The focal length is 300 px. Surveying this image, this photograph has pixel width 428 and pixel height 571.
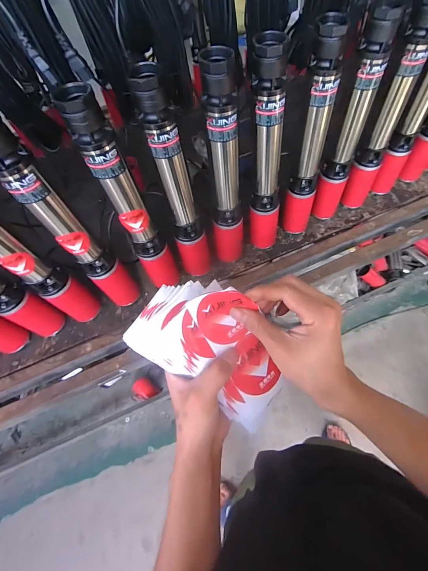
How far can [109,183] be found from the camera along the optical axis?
516mm

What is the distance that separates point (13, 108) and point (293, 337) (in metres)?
0.648

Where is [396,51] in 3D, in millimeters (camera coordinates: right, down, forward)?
(361, -464, 527)

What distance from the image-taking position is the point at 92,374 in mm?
760

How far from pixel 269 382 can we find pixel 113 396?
136.3 centimetres

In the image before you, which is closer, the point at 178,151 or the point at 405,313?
the point at 178,151

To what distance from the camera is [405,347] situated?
1476mm

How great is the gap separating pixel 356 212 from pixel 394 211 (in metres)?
0.117

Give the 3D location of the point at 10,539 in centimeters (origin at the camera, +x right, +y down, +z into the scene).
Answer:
(-81.5, 101.3, 134.3)

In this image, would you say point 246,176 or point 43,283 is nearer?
point 43,283

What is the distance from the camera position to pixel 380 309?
63.91 inches

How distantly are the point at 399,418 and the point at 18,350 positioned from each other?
33.57 inches

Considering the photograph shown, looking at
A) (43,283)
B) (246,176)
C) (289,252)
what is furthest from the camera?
(289,252)

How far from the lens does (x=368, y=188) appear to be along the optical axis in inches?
33.40

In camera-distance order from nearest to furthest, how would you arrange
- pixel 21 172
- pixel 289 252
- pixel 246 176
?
1. pixel 21 172
2. pixel 246 176
3. pixel 289 252

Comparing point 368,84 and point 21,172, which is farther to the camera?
point 368,84

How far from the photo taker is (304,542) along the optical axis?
1.236 feet

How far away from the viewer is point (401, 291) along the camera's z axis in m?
1.656

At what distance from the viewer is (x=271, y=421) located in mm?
1388

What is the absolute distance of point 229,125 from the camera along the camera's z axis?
479 millimetres

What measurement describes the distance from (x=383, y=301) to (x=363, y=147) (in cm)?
115.3

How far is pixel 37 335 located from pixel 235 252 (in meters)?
0.563

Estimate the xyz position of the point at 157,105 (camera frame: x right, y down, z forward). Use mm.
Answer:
(-85, -272, 431)
